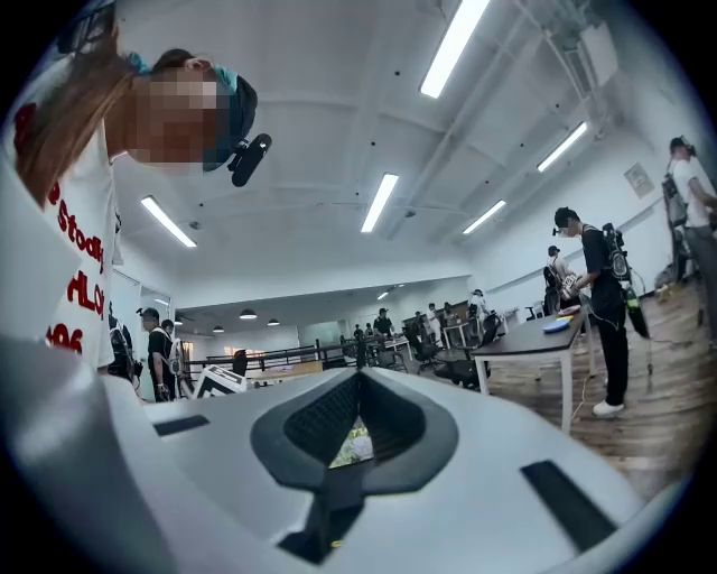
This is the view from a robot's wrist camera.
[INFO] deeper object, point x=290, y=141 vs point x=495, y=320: point x=290, y=141
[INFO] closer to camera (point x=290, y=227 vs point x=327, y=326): point x=290, y=227
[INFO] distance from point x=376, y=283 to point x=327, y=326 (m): 1.92
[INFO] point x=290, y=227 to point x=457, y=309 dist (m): 5.34
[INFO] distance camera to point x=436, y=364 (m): 3.23
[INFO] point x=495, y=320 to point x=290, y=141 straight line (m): 3.30
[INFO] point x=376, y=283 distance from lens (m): 3.73
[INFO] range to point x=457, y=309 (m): 4.98
